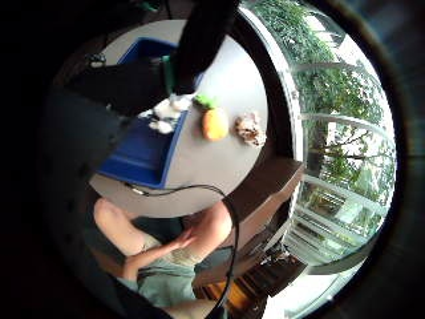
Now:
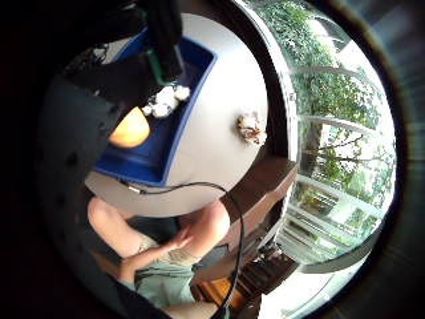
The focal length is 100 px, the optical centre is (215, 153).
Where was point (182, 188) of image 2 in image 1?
[181, 190]
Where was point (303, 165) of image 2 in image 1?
[310, 165]
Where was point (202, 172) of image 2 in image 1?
[201, 174]
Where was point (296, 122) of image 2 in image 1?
[301, 121]
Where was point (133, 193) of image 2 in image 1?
[135, 194]
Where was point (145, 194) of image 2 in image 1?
[146, 196]
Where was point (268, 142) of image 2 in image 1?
[272, 143]
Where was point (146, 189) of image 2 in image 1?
[147, 191]
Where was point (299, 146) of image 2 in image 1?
[305, 146]
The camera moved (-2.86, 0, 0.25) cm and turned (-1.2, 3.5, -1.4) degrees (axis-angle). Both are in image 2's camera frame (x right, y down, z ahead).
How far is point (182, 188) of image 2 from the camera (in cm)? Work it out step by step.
Match in image 1: (181, 190)
Lens distortion: small
Without the rotation = (181, 190) rotated by (1.2, -3.5, 1.4) degrees = (173, 188)
Parallax in x = 173 - 182 = -9 px, too small to triangulate
Depth ~ 34.7 cm
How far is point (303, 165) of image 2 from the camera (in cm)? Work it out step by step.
Match in image 1: (310, 165)
Lens distortion: too large to triangulate
Depth ~ 137.8 cm
